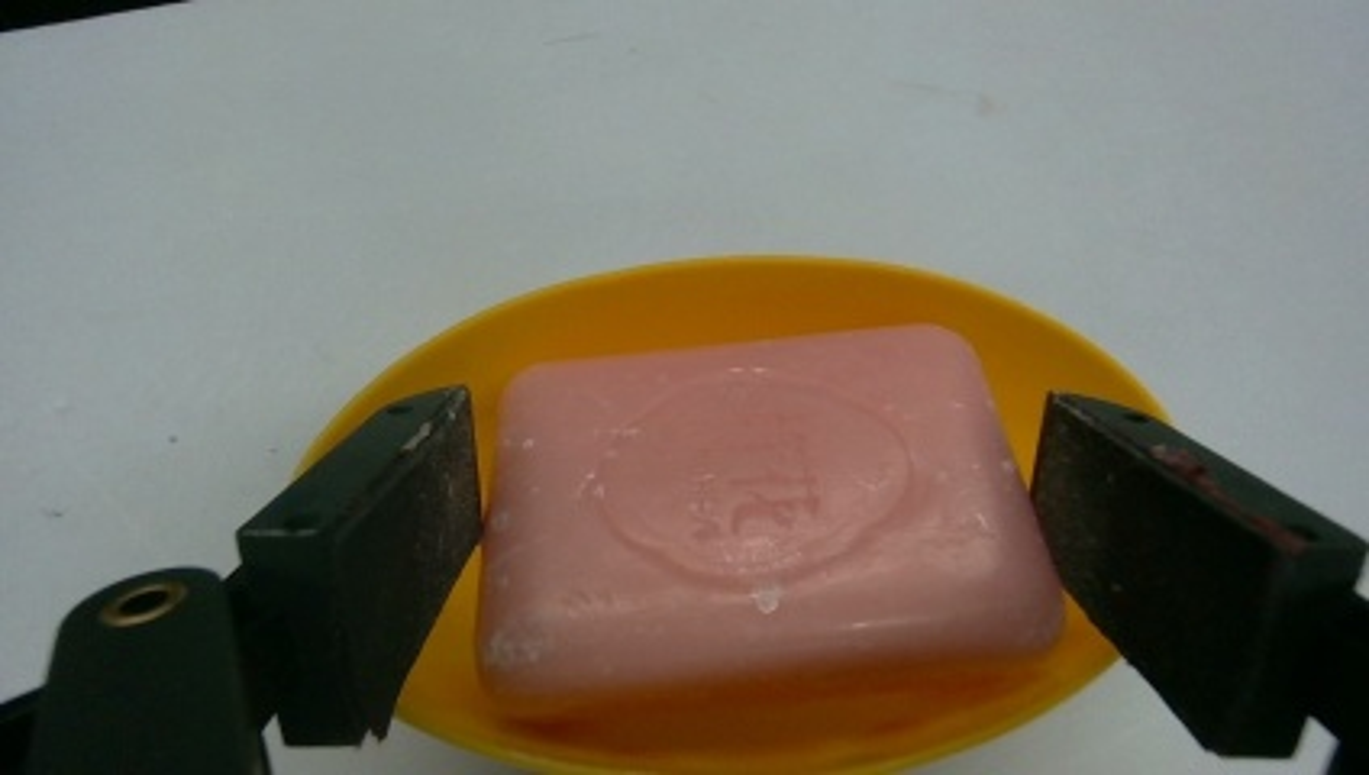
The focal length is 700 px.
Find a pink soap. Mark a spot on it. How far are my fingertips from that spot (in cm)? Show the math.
Where the fingertips would meet: at (748, 428), depth ~ 11.2 cm
Pink soap: at (763, 524), depth ~ 9.6 cm
Ahead = object depth - fingertip depth = 9.6 - 11.2 = -1.6 cm
Right of the fingertips ~ 0.1 cm
Down from the fingertips ~ 1.2 cm
Straight-line distance = sqrt(ahead**2 + right**2 + down**2) = sqrt((-1.6)**2 + 0.1**2 + 1.2**2) = 2.0 cm
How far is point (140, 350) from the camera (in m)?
0.171
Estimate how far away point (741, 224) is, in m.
0.190
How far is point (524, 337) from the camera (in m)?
0.111
